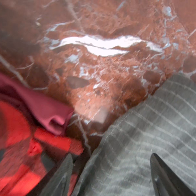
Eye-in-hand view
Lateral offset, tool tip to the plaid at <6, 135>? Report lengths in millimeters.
left: 78
